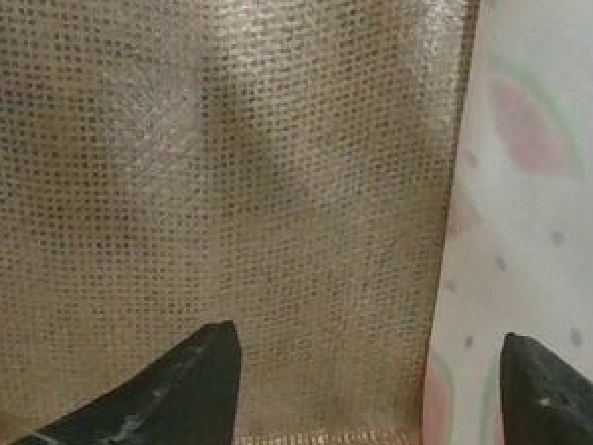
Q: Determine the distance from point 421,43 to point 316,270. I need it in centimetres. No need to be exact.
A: 6 centimetres
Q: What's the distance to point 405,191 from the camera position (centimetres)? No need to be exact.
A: 19 centimetres
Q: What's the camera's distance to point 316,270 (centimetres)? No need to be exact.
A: 20 centimetres
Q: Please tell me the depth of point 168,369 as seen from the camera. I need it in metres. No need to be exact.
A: 0.12 metres
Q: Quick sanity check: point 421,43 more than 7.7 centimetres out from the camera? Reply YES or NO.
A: YES
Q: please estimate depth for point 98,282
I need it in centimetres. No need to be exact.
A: 19 centimetres
